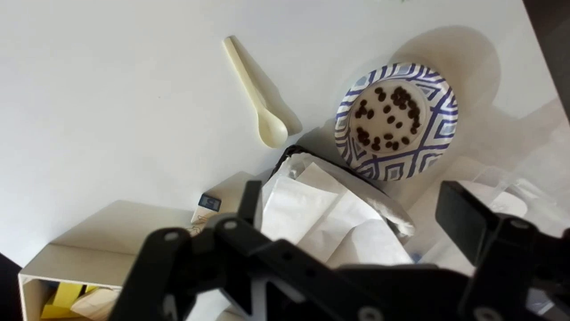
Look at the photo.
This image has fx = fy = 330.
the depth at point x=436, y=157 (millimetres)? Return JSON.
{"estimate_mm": 416}
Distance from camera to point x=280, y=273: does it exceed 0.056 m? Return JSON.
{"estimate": true}
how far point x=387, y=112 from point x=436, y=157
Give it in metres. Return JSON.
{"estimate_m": 0.084}
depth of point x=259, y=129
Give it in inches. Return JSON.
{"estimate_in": 16.5}
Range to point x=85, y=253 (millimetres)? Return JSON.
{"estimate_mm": 484}
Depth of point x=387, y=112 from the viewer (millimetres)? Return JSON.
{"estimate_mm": 422}
